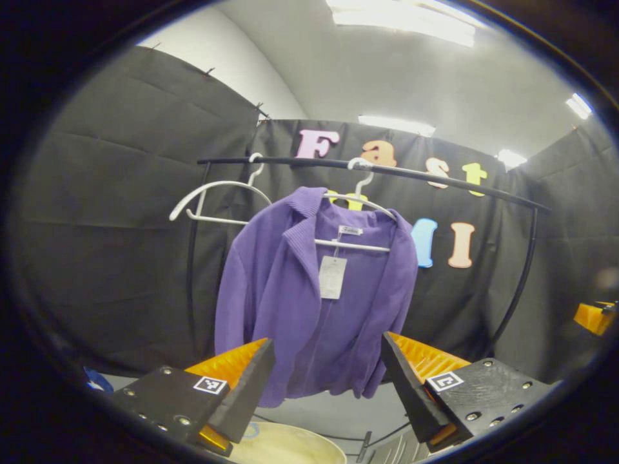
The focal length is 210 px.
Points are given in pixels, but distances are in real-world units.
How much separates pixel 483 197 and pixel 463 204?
15.3 centimetres

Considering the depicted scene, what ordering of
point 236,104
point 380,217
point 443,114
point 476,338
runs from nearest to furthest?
1. point 380,217
2. point 476,338
3. point 236,104
4. point 443,114

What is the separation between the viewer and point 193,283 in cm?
99.7

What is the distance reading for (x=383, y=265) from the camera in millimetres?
426

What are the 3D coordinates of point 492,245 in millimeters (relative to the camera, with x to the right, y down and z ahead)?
(993, 75, 789)

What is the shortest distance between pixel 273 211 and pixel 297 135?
1274mm

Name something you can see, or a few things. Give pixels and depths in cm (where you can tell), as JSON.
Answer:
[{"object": "white hanger", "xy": [358, 198]}, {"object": "purple jacket", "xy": [307, 303], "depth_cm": 30.5}, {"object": "black rail", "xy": [425, 175]}, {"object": "hamper", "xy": [287, 444]}]

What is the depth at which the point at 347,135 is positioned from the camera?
4.225 feet

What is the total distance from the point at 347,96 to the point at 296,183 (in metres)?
2.372

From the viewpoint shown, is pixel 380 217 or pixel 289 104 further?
pixel 289 104

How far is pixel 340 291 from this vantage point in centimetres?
41.5

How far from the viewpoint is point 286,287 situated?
0.327 metres

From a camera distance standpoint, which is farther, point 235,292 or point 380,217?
point 380,217

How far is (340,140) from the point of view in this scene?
1295mm

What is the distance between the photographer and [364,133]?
4.148 feet

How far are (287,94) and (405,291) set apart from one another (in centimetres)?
302.6

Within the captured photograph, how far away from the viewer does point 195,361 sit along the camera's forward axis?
0.961 m

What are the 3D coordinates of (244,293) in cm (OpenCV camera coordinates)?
(-10.6, 11.3, 31.0)
